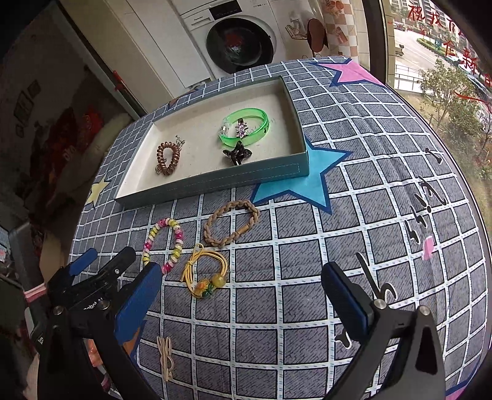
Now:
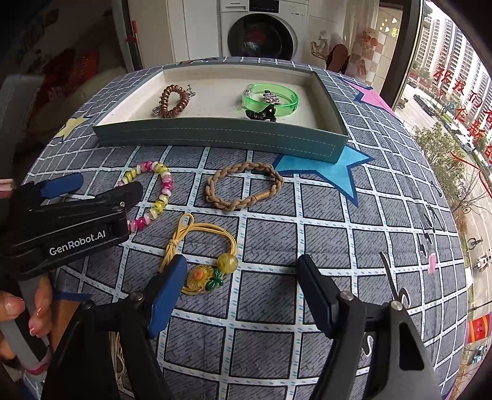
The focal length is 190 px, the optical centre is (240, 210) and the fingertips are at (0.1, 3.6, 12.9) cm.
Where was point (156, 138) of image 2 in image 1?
[164, 198]
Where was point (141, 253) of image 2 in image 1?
[172, 287]
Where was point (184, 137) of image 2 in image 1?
[183, 192]
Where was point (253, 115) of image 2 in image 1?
[229, 154]
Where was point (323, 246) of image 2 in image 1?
[296, 260]
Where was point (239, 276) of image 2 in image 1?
[234, 293]
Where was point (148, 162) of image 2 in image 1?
[163, 219]
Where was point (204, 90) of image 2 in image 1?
[191, 134]
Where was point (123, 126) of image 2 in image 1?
[136, 195]
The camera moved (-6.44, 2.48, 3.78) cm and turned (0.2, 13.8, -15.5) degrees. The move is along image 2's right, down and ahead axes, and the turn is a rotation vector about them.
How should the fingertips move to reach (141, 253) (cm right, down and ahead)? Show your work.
Match in image 1: (172, 287)
Lens distortion: large, but it has little effect on this depth
With the camera's turn undone = (172, 287) rotated by (-0.2, -13.8, 15.5) degrees = (92, 268)
Shift in x = 92 − 141 = -49 px
Pixels from centre = 92 − 240 = -148 px
Depth = (focal length × move right − pixels from centre × move ahead) ÷ shift = (190 × (-6.44) − (-148) × 3.78) ÷ (-49) = (-1223.6 − (-559.44)) ÷ (-49) = -664.16 ÷ (-49) = 13.6 cm
Right of the camera ≈ -8.1 cm
Down from the camera ≈ 3.5 cm
From the fingertips = (right, down, depth) − fingertips = (-8.1, 3.5, 13.6) − (0.1, 3.6, 12.9) = (-8.2, -0.1, 0.7) cm
If I closed now, would that point be between the fingertips? no
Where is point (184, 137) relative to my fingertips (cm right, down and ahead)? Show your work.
Match in image 1: (183, 192)
Lens distortion: small
With the camera's turn undone = (183, 192) rotated by (-0.2, -13.8, 15.5) degrees = (137, 168)
Shift in x = 137 − 184 = -47 px
Pixels from centre = 137 − 240 = -103 px
Depth = (focal length × move right − pixels from centre × move ahead) ÷ shift = (190 × (-6.44) − (-103) × 3.78) ÷ (-47) = (-1223.6 − (-389.34)) ÷ (-47) = -834.26 ÷ (-47) = 17.8 cm
Right of the camera ≈ -5.8 cm
Down from the camera ≈ -7.4 cm
From the fingertips = (right, down, depth) − fingertips = (-5.8, -7.4, 17.8) − (0.1, 3.6, 12.9) = (-5.9, -11.0, 4.9) cm
If I closed now, would that point be between the fingertips? no
